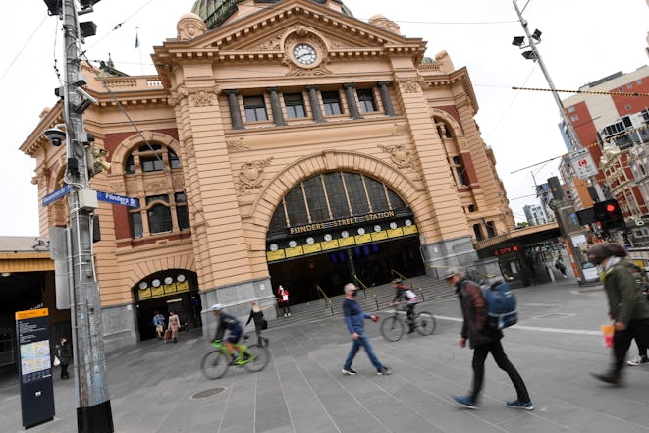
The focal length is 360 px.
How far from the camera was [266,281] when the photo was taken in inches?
876

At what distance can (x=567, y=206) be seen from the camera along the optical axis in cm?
1741

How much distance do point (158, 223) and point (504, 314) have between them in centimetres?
2635

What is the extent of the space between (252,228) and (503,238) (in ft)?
52.2

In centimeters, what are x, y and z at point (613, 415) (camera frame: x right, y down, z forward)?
(350, 242, 410)

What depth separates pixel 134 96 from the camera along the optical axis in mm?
26597

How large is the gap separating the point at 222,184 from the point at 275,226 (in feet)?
14.6

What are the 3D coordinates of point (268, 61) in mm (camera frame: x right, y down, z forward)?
(-4071, -11327, 26562)

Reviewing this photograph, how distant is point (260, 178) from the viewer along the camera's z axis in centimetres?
2424

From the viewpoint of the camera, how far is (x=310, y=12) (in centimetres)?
2756

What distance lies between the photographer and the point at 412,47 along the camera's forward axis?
29.0 metres

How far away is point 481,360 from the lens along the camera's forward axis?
486 cm

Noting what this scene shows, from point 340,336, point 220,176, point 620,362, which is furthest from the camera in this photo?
point 220,176

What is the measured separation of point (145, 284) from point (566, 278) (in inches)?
1083

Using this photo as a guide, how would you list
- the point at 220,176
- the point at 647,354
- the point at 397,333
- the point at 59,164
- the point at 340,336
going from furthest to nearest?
the point at 59,164
the point at 220,176
the point at 340,336
the point at 397,333
the point at 647,354

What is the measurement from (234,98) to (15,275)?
1692 cm

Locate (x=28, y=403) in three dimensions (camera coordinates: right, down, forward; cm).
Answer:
(-679, 430, 830)

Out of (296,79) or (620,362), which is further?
(296,79)

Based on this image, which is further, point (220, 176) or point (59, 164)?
point (59, 164)

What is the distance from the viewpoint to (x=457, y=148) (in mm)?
32831

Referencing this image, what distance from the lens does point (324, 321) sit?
753 inches

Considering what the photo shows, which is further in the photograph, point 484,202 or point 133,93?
point 484,202

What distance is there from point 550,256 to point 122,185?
41.8 meters
